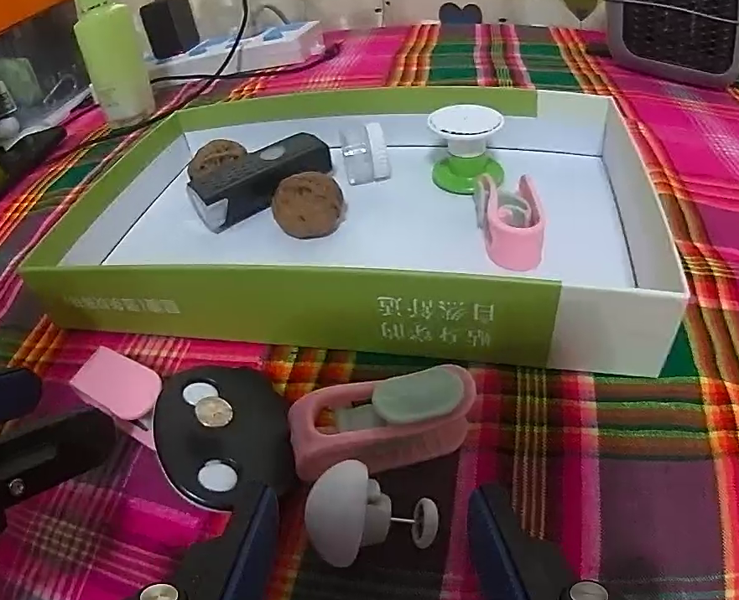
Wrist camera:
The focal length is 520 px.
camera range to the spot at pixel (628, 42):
13 inches
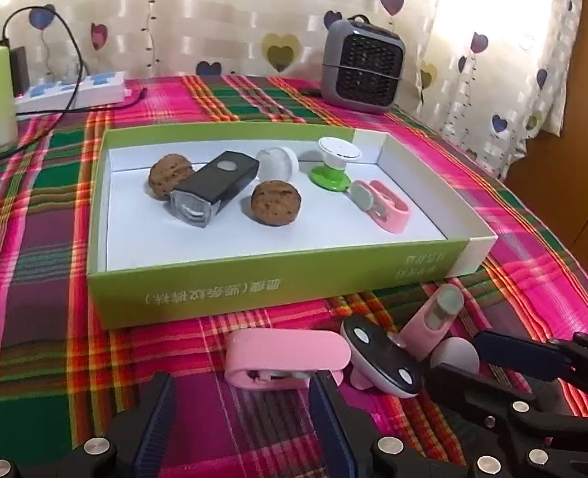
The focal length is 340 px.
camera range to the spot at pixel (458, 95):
32 inches
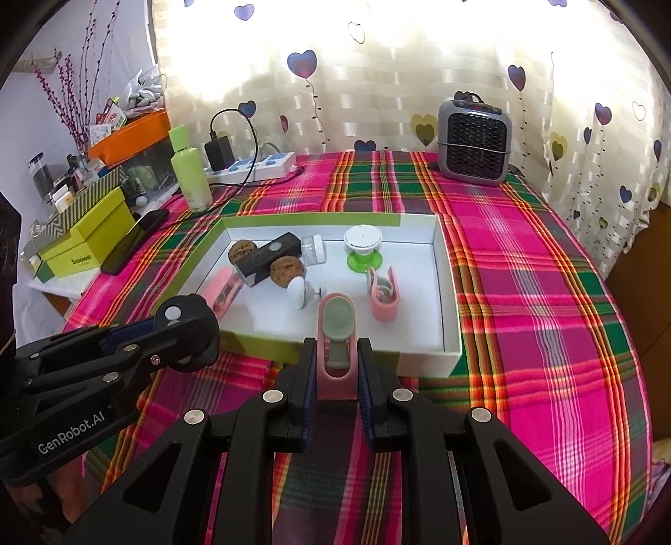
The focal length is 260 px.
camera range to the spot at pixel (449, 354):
5 inches
